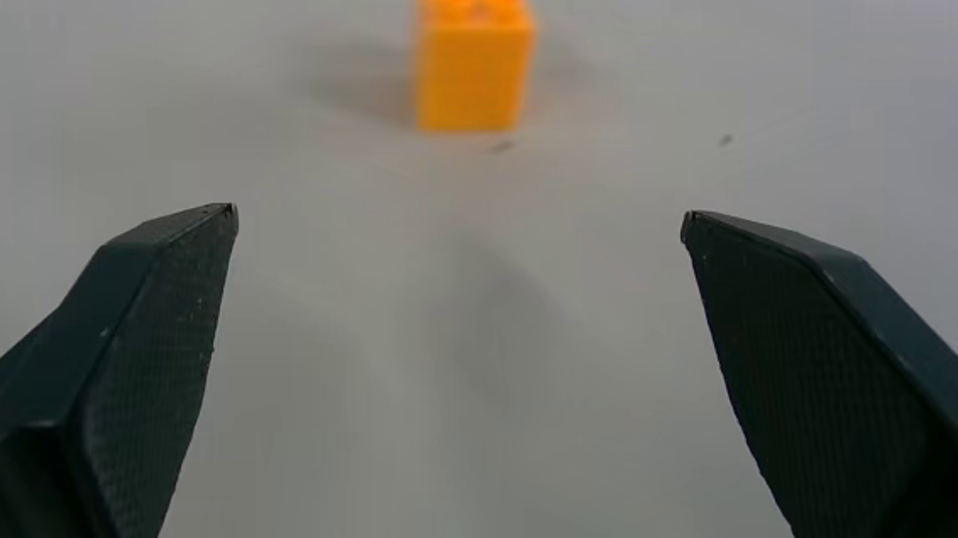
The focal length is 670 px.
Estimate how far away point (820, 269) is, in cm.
7.2
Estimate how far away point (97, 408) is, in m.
0.059
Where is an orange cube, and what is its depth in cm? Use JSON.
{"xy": [474, 22], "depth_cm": 19.8}
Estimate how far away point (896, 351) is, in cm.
6.1
